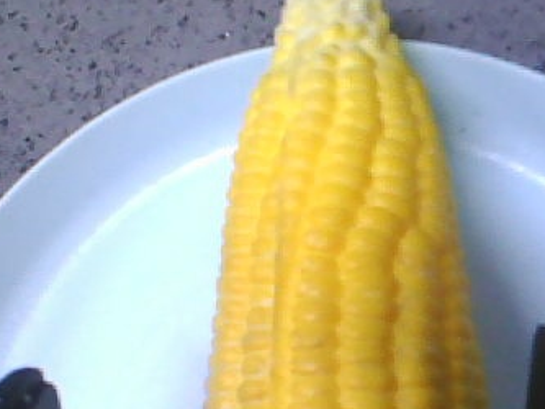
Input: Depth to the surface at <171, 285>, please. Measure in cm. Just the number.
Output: 18.8
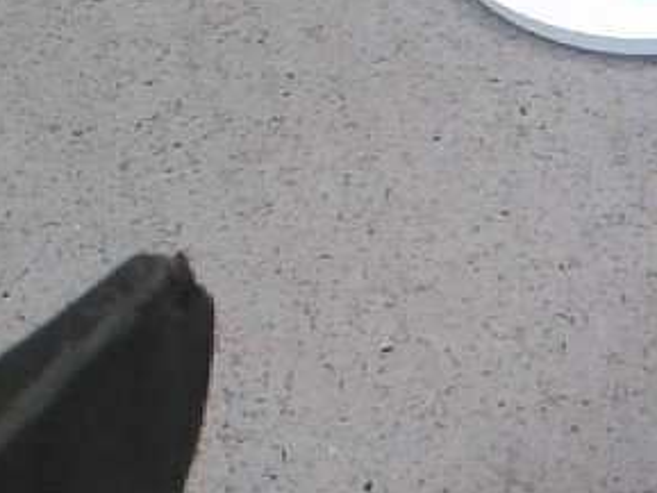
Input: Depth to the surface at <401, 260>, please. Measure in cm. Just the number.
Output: 36.7
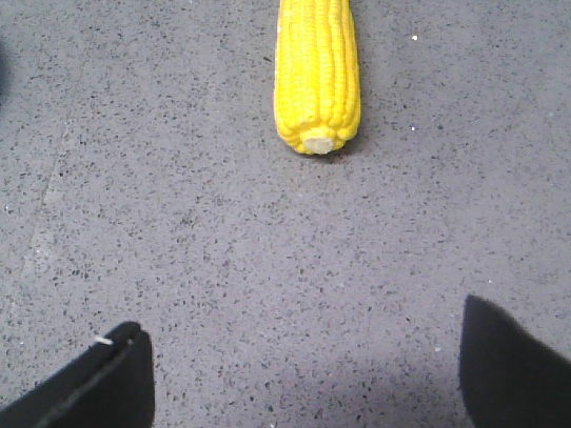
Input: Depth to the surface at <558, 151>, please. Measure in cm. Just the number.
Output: 32.3
